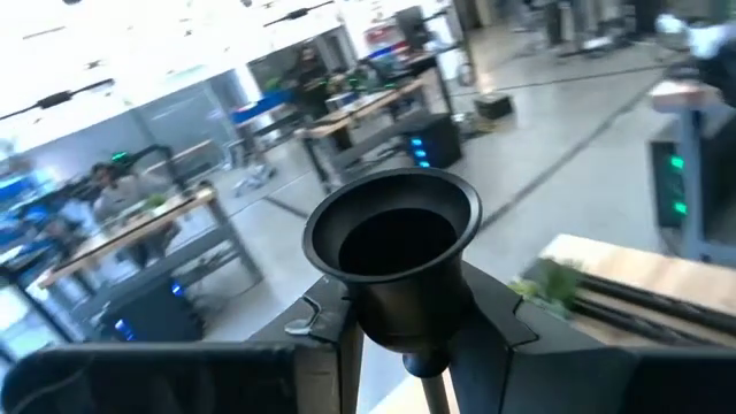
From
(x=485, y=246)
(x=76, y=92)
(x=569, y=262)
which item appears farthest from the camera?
(x=76, y=92)

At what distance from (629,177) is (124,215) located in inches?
154.31

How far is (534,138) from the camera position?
3.843m

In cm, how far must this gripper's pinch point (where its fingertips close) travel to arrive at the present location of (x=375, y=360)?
209.4

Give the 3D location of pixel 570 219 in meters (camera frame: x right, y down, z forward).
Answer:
(1.324, 0.058, 2.450)

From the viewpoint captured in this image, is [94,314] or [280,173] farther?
[280,173]

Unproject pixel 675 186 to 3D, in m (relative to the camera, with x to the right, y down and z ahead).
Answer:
(1.615, -0.124, 1.951)

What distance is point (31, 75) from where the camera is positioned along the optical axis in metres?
3.469

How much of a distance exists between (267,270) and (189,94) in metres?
2.408

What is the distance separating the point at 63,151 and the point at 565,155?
15.923 ft

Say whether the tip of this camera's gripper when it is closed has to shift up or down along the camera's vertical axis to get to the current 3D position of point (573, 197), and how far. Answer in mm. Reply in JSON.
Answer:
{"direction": "up", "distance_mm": 113}

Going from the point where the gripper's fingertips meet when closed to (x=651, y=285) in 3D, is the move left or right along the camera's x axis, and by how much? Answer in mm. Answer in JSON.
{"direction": "right", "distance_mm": 462}

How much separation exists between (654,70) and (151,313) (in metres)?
5.737

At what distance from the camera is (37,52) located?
3453mm

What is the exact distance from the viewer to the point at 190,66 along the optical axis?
4.141 metres

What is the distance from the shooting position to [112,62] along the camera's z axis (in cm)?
376.8

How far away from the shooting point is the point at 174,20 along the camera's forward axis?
3950mm

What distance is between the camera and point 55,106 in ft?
11.815

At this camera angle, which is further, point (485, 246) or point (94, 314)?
point (94, 314)

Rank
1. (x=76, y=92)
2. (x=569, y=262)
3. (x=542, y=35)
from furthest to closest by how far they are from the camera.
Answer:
1. (x=542, y=35)
2. (x=76, y=92)
3. (x=569, y=262)

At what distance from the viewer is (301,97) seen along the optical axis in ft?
11.596

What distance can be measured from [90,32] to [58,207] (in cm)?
179.7

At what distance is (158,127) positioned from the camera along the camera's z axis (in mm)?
4180

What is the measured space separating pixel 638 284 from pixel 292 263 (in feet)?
9.526

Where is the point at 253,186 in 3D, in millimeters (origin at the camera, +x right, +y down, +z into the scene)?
(-1762, -353, 5609)

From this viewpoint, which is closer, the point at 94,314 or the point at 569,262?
the point at 569,262

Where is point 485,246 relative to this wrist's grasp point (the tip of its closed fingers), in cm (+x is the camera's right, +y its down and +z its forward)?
(76.7, 22.6, 240.1)
